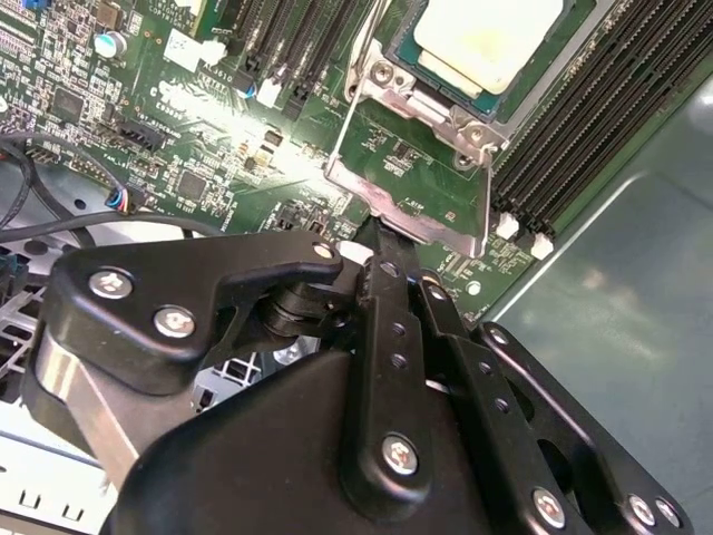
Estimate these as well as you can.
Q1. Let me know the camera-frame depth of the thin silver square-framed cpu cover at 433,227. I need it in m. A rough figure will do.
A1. roughly 0.17 m

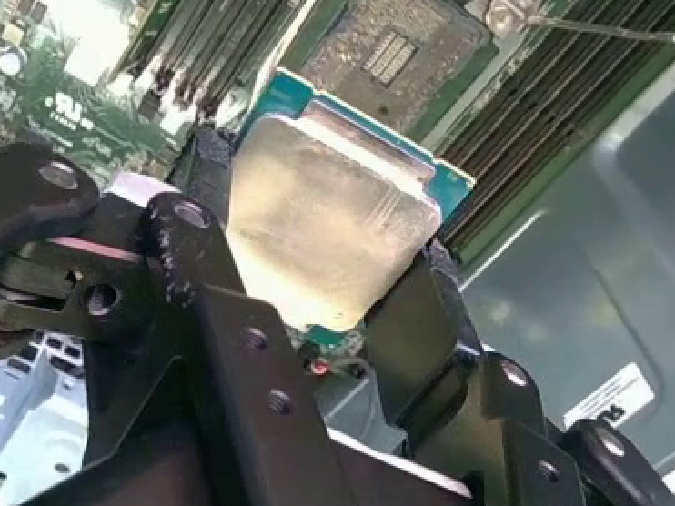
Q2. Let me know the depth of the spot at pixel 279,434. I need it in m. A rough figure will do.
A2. roughly 0.07 m

